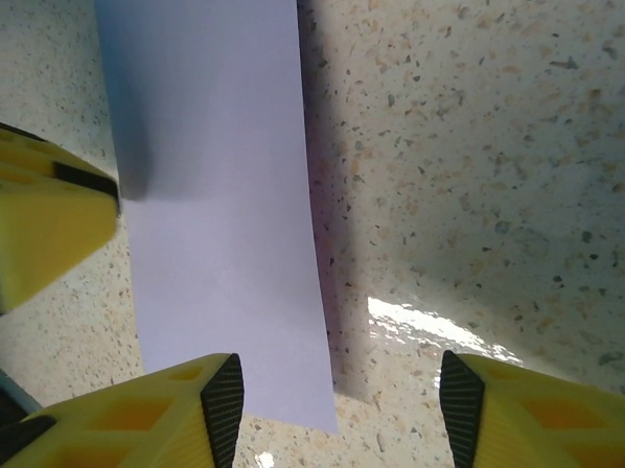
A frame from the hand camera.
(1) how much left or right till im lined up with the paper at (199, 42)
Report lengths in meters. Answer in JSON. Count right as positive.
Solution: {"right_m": -0.052}
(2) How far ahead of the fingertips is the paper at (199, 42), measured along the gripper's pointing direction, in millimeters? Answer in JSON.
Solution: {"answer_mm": 95}
